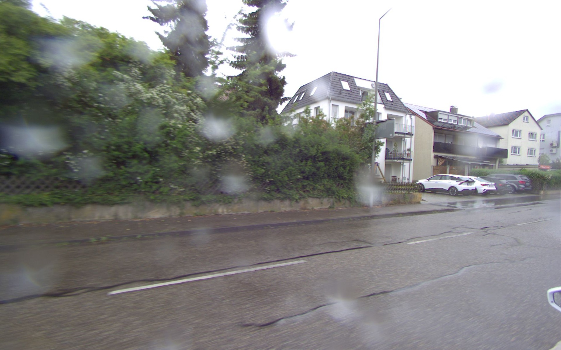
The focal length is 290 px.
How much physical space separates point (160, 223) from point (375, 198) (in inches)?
383

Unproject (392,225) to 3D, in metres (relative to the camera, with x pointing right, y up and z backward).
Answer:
(3.28, -1.39, -8.57)

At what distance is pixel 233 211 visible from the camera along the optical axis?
10007mm

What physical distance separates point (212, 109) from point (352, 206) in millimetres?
7102

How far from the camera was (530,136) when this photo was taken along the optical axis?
50.2 metres

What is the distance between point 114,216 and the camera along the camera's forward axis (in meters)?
8.16

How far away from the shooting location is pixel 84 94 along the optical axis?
7.99 meters

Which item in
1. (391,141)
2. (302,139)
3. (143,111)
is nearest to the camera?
(143,111)

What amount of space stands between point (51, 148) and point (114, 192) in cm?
179

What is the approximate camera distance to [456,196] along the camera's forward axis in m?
20.9

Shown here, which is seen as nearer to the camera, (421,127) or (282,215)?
(282,215)

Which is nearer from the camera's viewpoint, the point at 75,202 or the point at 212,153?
the point at 75,202

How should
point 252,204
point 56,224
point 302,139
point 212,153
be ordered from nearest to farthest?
1. point 56,224
2. point 212,153
3. point 252,204
4. point 302,139

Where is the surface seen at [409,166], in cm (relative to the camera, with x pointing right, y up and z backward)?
(1658, 134, -3755)

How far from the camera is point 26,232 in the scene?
7.11 meters

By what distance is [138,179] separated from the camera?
8351 mm

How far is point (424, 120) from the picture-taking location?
118ft

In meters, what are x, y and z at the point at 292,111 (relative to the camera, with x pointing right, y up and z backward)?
(0.38, 2.31, -10.55)

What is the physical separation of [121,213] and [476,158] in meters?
43.9

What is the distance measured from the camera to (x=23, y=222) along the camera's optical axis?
7089 millimetres

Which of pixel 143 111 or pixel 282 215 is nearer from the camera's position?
pixel 143 111

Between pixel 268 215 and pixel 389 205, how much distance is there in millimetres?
5846

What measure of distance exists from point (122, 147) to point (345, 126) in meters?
9.94
